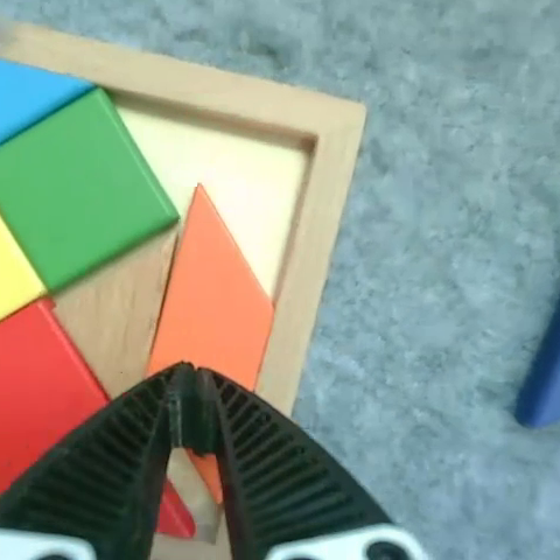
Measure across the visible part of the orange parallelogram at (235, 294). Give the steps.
Actual span ≈ 2.4 cm
Edges: (170, 278), (271, 304)
Span in the image = √((271 - 170)² + (304 - 278)²) = 104 px
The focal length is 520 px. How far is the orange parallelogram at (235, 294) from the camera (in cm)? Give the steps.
Distance from the camera = focal length · actual span / span in the image = 520 · 2.4 / 104 = 12.0 cm
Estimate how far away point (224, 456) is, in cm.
9.7
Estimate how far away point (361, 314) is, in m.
0.131
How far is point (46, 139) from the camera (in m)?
0.119
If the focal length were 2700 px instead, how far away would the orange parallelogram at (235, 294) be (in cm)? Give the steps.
Distance from the camera = focal length · actual span / span in the image = 2700 · 2.4 / 104 = 62.3 cm
